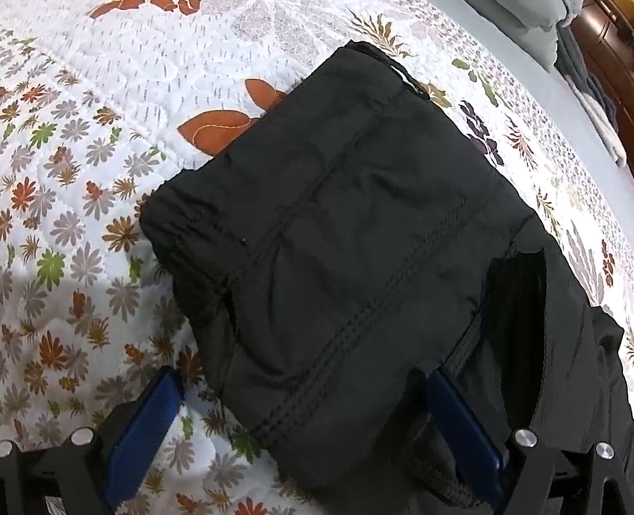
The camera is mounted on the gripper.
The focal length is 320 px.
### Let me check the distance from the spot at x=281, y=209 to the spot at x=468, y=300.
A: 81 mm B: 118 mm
A: 81 mm

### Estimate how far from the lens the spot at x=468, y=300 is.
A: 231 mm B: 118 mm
B: 118 mm

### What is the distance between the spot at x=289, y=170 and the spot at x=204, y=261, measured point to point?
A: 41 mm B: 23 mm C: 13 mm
A: 41 mm

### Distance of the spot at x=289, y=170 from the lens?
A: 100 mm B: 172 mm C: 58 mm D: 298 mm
A: 100 mm

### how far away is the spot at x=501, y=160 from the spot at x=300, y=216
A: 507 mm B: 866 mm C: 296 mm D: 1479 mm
C: 296 mm

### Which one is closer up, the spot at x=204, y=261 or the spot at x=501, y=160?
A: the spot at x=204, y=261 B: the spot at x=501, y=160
A: the spot at x=204, y=261

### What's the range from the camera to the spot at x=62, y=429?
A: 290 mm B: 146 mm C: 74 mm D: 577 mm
C: 74 mm

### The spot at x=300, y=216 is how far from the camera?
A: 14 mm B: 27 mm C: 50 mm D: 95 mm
D: 95 mm

